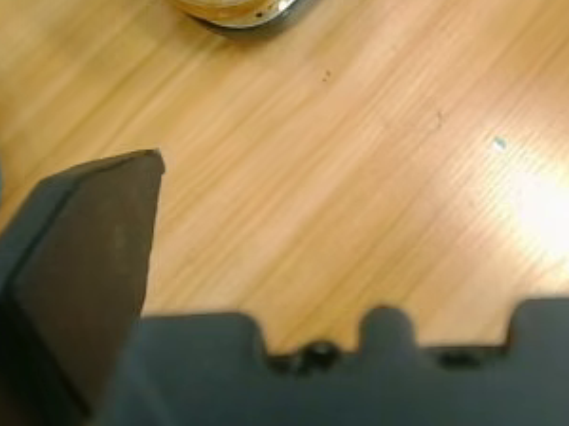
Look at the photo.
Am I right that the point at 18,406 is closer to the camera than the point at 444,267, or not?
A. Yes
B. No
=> A. Yes
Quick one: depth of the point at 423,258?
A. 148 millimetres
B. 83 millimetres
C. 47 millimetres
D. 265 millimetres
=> D. 265 millimetres
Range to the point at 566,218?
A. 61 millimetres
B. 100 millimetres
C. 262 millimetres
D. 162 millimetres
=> C. 262 millimetres
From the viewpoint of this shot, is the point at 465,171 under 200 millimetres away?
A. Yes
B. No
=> B. No
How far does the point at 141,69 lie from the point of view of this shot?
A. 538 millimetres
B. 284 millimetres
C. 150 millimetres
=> B. 284 millimetres
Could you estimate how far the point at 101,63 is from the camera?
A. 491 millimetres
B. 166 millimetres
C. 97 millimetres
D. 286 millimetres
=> D. 286 millimetres
